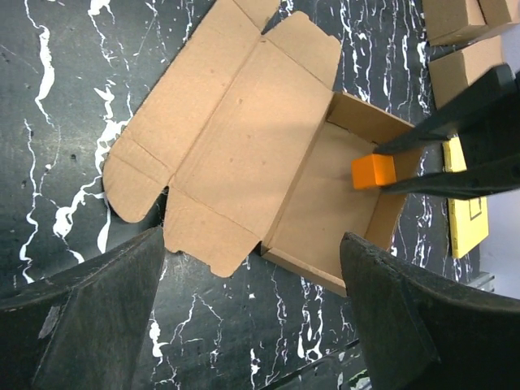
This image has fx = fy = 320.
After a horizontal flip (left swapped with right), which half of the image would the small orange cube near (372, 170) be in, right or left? left
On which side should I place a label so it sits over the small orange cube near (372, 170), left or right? right
